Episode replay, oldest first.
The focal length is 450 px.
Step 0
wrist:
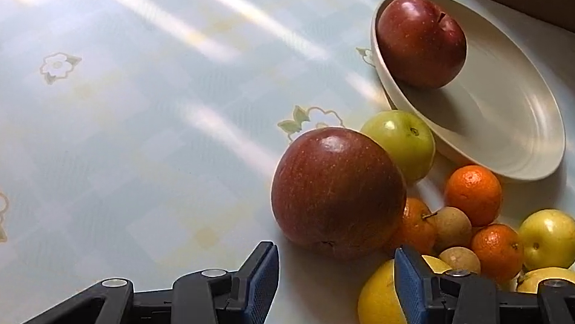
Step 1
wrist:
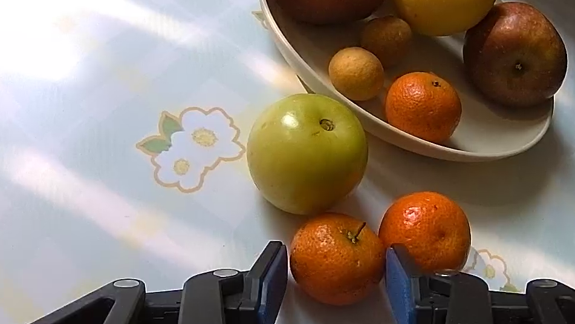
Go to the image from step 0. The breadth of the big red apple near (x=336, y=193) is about 6.1 centimeters.
